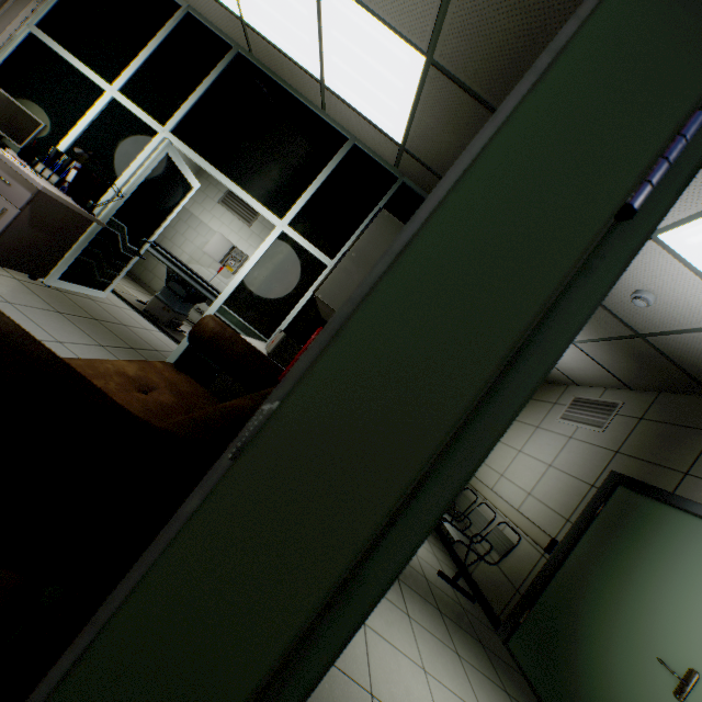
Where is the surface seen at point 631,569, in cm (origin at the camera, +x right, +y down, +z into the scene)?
(247, 193, 309)

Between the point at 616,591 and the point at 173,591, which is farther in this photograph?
the point at 616,591

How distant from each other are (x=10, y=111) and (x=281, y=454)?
5083mm

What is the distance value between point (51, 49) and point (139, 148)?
143 cm

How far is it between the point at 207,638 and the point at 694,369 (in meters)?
4.53

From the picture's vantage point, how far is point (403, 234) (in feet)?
1.73

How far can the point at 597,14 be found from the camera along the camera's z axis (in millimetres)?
492

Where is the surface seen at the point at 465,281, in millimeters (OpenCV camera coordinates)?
(153, -93, 468)

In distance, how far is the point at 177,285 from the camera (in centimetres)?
539

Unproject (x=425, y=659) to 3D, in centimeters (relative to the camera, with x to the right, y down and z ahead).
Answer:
(51, 211, 239)

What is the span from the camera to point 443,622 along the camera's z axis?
312 cm

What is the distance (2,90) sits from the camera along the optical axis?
11.2ft

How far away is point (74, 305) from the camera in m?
3.67

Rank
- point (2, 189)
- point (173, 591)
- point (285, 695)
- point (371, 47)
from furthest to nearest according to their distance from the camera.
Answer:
point (2, 189)
point (371, 47)
point (285, 695)
point (173, 591)

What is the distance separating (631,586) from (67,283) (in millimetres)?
6230

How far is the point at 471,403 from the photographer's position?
1.51 feet

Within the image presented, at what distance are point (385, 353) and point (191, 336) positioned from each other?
81.8 inches

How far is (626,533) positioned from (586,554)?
450 mm

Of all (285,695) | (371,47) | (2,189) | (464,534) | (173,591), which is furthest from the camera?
(464,534)

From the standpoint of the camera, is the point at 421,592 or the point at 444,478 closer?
the point at 444,478

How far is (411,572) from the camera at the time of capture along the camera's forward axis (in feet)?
12.0

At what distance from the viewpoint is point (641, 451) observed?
3818 millimetres
